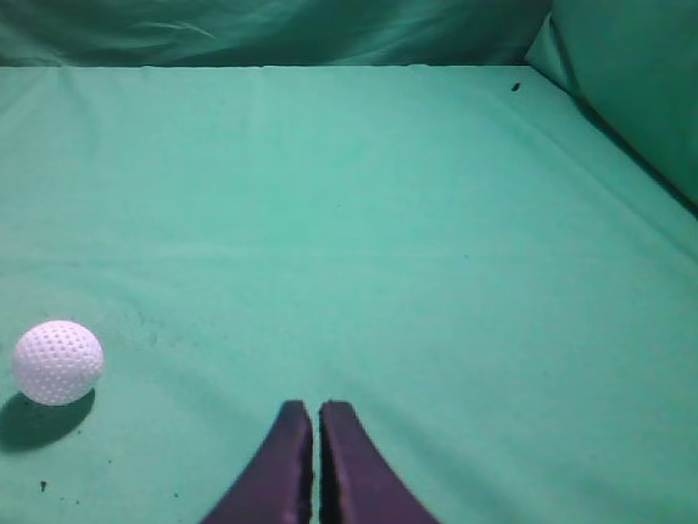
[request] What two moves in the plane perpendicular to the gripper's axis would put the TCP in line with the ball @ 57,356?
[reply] Left: 0.107m, down: 0.069m.
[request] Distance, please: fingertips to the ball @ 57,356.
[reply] Approx. 0.179m.
